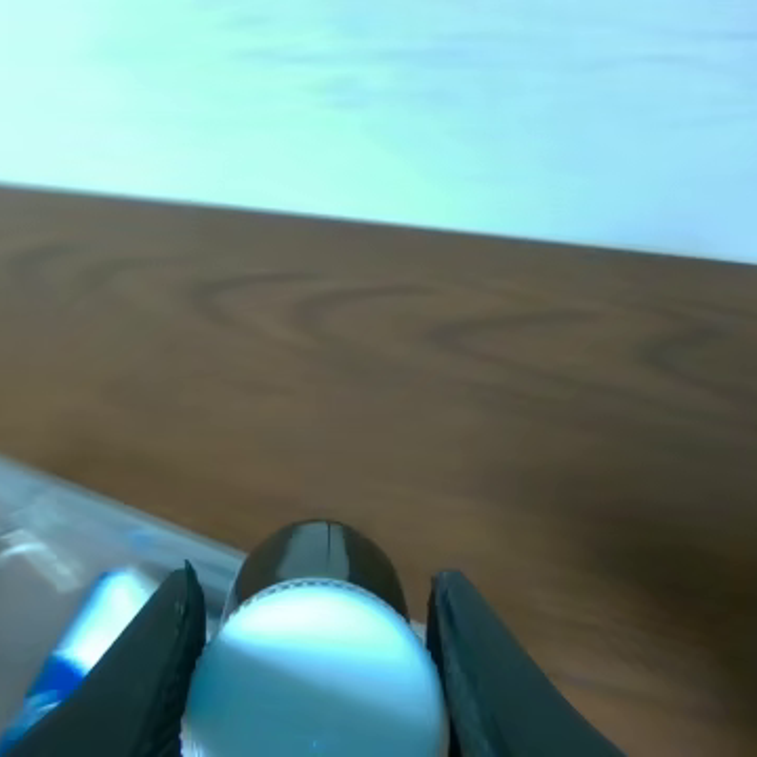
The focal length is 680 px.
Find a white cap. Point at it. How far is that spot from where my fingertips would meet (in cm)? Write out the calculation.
Where the fingertips would meet: pixel (318, 626), depth ≈ 9.5 cm
White cap: pixel (314, 686), depth ≈ 7.8 cm
Ahead = object depth - fingertip depth = 7.8 - 9.5 = -1.7 cm
Right of the fingertips ≈ 0.0 cm
Down from the fingertips ≈ 0.1 cm
Straight-line distance = √(ahead² + right² + down²) = √((-1.7)² + 0.0² + 0.1²) = 1.7 cm
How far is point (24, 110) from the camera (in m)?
0.62
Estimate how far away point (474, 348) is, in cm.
45.6
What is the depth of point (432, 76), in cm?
42.9
